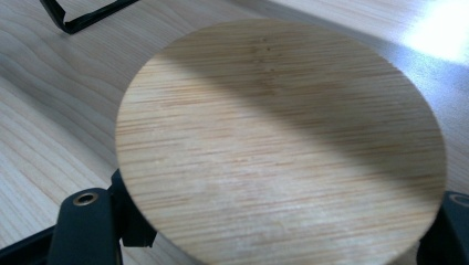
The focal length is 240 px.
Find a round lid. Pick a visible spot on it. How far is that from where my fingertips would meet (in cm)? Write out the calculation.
Where the fingertips would meet: at (252, 146), depth ≈ 11.2 cm
Round lid: at (280, 147), depth ≈ 5.2 cm
Ahead = object depth − fingertip depth = 5.2 − 11.2 = -6.0 cm
Right of the fingertips ≈ 0.1 cm
Down from the fingertips ≈ -0.3 cm
Distance = √(ahead² + right² + down²) = √((-6.0)² + 0.1² + (-0.3)²) = 6.0 cm
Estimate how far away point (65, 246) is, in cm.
5.5
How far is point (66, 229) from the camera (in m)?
0.060
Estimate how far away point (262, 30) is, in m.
0.067
